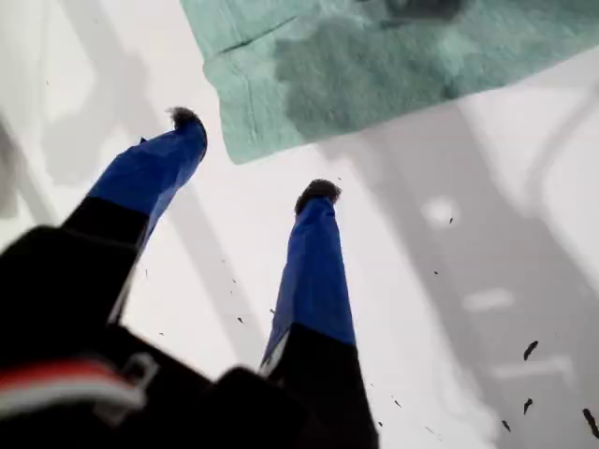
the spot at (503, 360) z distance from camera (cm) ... 22.4
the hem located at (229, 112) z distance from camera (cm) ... 23.6
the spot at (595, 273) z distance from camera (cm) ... 18.6
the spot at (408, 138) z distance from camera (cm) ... 19.6
